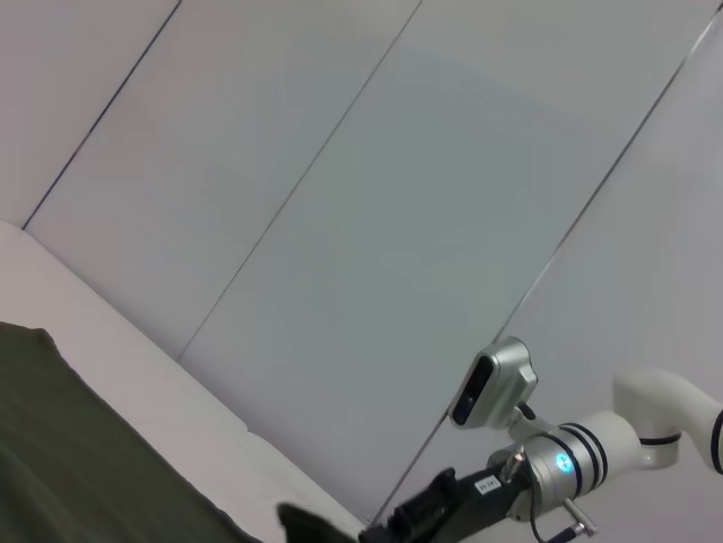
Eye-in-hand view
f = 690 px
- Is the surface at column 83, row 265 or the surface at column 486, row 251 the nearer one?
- the surface at column 486, row 251
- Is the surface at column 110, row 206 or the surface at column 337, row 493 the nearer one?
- the surface at column 337, row 493
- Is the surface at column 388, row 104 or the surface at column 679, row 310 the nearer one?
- the surface at column 679, row 310
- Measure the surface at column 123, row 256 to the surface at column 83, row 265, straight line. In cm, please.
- approx. 7.6 centimetres
